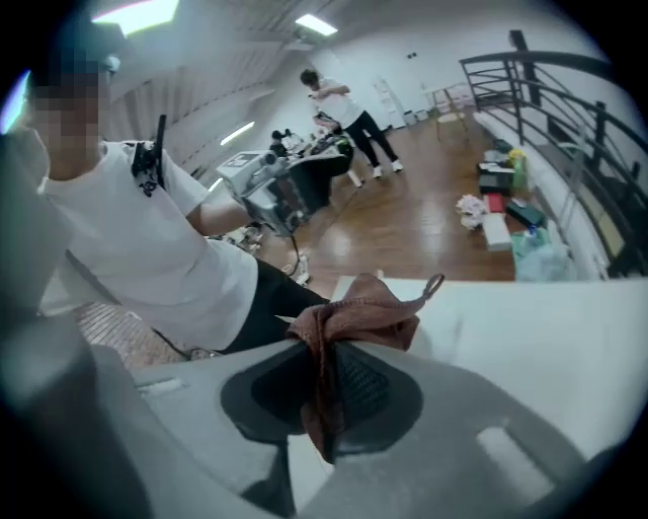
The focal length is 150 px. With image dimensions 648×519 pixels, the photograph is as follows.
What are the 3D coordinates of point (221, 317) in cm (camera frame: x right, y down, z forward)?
(-29.8, 16.1, 37.1)

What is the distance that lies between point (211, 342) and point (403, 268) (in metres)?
1.25

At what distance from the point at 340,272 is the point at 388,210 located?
0.86 meters

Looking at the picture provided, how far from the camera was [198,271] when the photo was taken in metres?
0.34

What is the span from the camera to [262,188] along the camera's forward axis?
0.681 feet

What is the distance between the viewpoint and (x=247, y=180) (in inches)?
8.35

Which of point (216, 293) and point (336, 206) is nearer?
point (216, 293)

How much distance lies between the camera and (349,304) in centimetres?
10.6

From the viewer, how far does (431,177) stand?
1.40 m

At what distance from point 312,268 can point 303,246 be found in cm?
51.5

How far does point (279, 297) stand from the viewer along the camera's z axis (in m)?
0.53

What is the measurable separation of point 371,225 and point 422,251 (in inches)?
26.10

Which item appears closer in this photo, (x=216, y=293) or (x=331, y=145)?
(x=216, y=293)

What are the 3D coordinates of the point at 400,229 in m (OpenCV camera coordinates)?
(0.701, -0.297, 1.353)

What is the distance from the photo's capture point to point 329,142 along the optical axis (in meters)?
1.81

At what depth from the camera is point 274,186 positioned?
8.58 inches

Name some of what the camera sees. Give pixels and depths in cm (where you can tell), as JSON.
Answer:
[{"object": "person", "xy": [345, 110]}, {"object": "cloth", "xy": [345, 323], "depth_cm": 9.9}]
